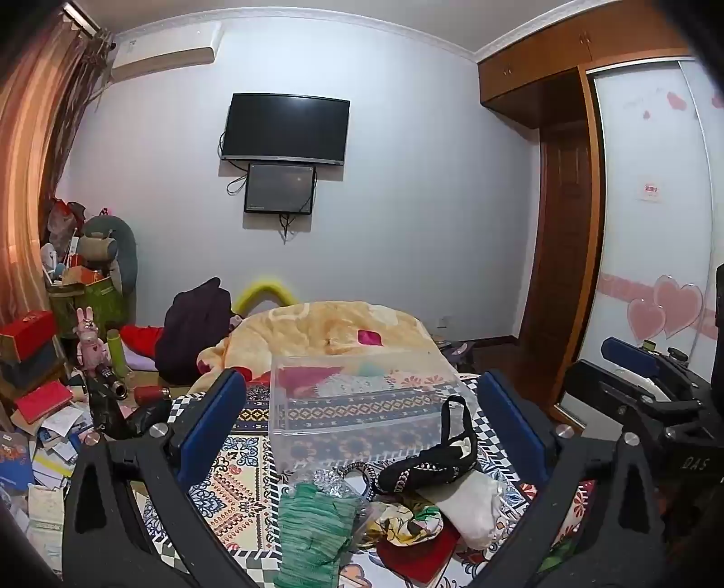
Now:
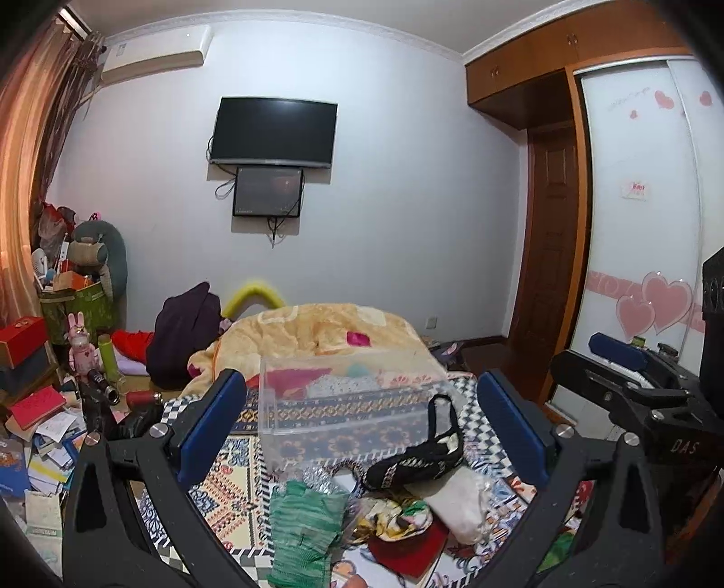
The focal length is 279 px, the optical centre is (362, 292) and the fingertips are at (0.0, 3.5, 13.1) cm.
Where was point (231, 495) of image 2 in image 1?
[239, 495]
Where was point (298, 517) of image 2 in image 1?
[308, 520]
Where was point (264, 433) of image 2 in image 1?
[275, 434]
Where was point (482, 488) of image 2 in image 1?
[494, 493]
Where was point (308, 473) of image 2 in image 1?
[319, 475]
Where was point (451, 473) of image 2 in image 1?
[464, 477]
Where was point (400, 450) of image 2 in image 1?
[412, 452]
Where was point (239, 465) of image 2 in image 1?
[247, 465]
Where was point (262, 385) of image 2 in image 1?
[273, 383]
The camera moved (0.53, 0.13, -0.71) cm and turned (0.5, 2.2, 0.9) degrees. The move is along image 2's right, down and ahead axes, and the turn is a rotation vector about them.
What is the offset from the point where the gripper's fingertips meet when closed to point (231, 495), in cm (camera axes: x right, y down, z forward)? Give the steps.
Same point in image 1: (239, 495)
Lens distortion: too large to triangulate
Estimated depth ≈ 21.9 cm
Right of the camera ≈ -14.3 cm
Down from the camera ≈ 22.2 cm
From the fingertips = (right, down, depth) − fingertips = (-14.3, 22.2, 21.9) − (0.0, 3.5, 13.1) = (-14.3, 18.7, 8.8) cm
If I closed now, would that point be between the fingertips? no
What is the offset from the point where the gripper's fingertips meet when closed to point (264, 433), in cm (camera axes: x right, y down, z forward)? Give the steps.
Same point in image 1: (275, 434)
Lens distortion: too large to triangulate
Estimated depth ≈ 24.2 cm
Right of the camera ≈ -9.8 cm
Down from the camera ≈ 14.3 cm
From the fingertips = (right, down, depth) − fingertips = (-9.8, 14.3, 24.2) − (0.0, 3.5, 13.1) = (-9.8, 10.8, 11.1) cm
If I closed now, would that point be between the fingertips? no
